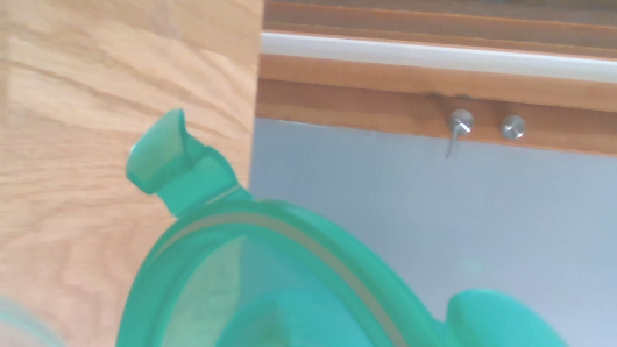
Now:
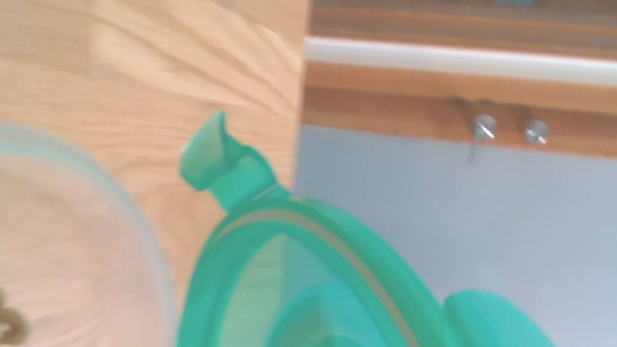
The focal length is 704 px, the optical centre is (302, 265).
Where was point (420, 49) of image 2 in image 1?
[397, 44]
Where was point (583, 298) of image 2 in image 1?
[560, 296]
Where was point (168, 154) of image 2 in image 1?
[99, 194]
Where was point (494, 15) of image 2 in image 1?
[471, 10]
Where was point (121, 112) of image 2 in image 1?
[43, 158]
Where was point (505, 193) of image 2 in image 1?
[483, 190]
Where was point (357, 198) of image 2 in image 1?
[334, 194]
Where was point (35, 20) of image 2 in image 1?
out of view
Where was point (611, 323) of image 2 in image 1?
[588, 320]
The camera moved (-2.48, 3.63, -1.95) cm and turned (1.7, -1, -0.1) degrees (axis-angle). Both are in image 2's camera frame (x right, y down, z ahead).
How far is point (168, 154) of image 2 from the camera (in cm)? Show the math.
In image 1: (99, 194)
Lens distortion: small
With the camera's turn undone = (99, 194) rotated by (-1.7, 1, 0.1) degrees = (113, 215)
Disparity in y = 215 - 154 = 61 px
Pixels from centre = 215 - 265 = -50 px
Depth = (focal length * move down - pixels from centre * move ahead) / disparity = (704 * 3.63 - (-50) * (-1.95)) / 61 = (2555.52 - 97.5) / 61 = 2458.02 / 61 = 40.3 cm
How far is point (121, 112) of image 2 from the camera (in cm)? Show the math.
In image 1: (43, 158)
Lens distortion: small
With the camera's turn undone = (43, 158) rotated by (-1.7, 1, 0.1) degrees = (58, 179)
Disparity in y = 179 - 112 = 67 px
Pixels from centre = 179 - 265 = -86 px
Depth = (focal length * move down - pixels from centre * move ahead) / disparity = (704 * 3.63 - (-86) * (-1.95)) / 67 = (2555.52 - 167.7) / 67 = 2387.82 / 67 = 35.6 cm
